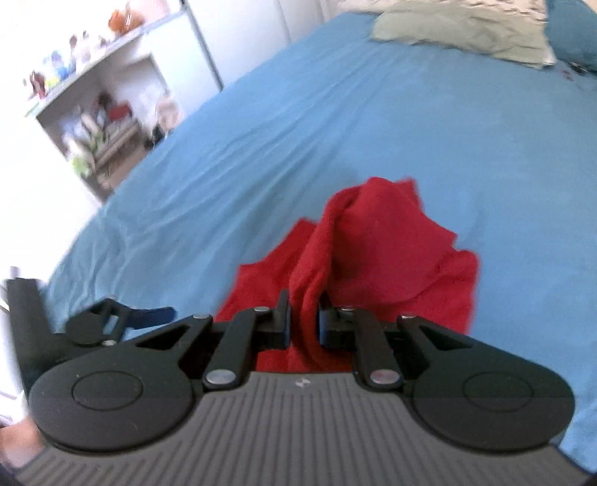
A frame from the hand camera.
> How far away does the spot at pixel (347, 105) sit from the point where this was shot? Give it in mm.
510 mm
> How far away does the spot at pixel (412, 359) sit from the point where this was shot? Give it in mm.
72 mm
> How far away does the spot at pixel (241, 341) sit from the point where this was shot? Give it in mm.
76 mm
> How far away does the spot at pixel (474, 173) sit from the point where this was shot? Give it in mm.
347 mm
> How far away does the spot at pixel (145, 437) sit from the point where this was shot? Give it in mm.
37 mm
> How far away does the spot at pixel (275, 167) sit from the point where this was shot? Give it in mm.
429 mm
